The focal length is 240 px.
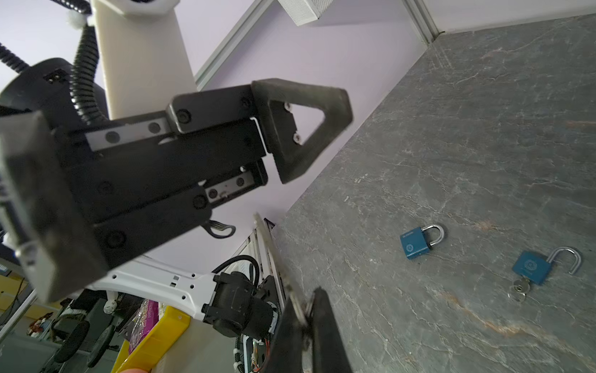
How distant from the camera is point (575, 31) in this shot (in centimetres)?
35.3

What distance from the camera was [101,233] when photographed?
0.364ft

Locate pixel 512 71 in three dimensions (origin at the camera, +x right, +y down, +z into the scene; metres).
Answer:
(0.379, -0.191, 0.401)

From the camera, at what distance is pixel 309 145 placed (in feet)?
0.443

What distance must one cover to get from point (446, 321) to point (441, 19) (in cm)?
69.3

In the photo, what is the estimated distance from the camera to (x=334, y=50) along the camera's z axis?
63.2 centimetres

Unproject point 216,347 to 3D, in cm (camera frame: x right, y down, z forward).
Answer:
(-19.3, 35.7, 61.4)

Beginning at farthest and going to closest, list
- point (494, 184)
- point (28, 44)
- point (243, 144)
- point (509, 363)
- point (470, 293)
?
point (28, 44), point (494, 184), point (470, 293), point (509, 363), point (243, 144)

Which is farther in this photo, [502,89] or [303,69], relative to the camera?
[303,69]

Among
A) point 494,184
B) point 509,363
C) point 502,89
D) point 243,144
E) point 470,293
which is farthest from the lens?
point 502,89

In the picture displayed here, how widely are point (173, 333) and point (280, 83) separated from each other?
0.857 m

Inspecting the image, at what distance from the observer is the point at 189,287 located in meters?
0.431

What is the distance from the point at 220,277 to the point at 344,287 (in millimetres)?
224

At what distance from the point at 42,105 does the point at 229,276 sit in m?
0.373

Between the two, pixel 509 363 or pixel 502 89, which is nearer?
pixel 509 363

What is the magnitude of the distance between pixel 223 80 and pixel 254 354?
572 mm

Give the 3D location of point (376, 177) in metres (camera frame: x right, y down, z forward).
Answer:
(0.170, -0.020, 0.519)

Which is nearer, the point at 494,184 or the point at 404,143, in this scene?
the point at 494,184

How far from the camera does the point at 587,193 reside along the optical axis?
258 millimetres

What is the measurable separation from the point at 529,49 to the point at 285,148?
52.5 cm

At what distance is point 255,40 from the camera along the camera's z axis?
580mm

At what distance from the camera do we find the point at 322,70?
64.5cm

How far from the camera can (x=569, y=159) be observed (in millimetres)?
285
